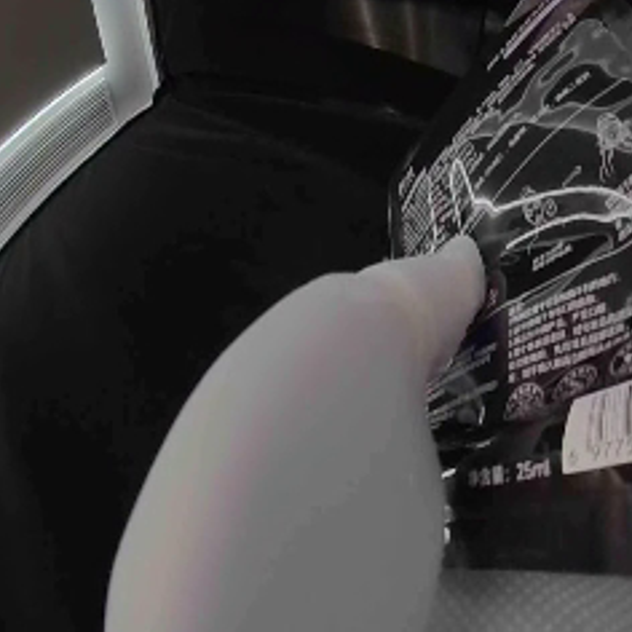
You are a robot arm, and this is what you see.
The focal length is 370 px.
Input: how far away is point (81, 317) from the camera in this shot
Answer in m.
Output: 0.818
Input: Judging by depth only, is point (129, 494) nearer to the viewer than point (395, 79)?
Output: yes
Input: Of point (103, 231) and point (261, 293), which sits deeper in the scene?
Output: point (103, 231)
Input: At what distance from the camera does point (362, 212) appear? Answer in m.
Output: 0.939
Input: Say the depth of point (408, 60). Answer in m.
Output: 0.950
Input: How long would a straight line from point (261, 293) to point (362, 212) be? Answer in m.
Output: 0.323
Input: Using depth, how far is point (408, 60) from point (395, 79)? Answer in m.
Output: 0.066
Input: Between point (81, 317) and point (103, 231), what's the distance? Answer in m.
Output: 0.255
